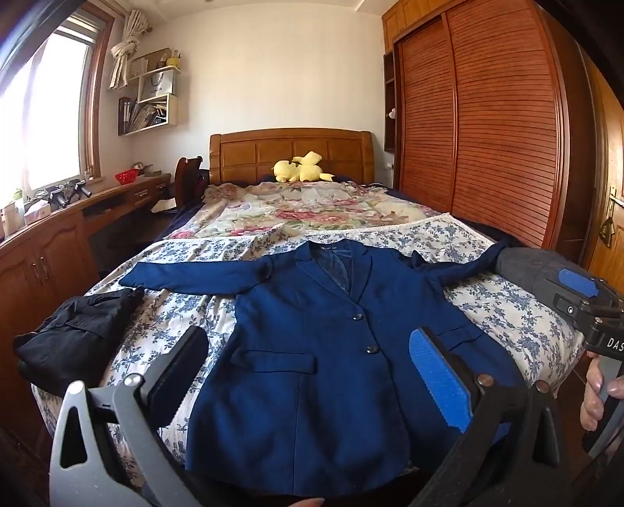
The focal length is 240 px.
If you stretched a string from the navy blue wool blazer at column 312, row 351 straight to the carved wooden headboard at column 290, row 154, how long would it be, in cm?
186.8 centimetres

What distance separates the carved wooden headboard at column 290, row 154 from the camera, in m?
1.903 metres

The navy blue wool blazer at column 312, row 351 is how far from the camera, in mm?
363 millimetres

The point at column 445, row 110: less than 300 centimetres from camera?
Yes

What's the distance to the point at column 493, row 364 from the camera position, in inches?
10.7 inches

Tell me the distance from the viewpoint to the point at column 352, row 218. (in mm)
1111 millimetres

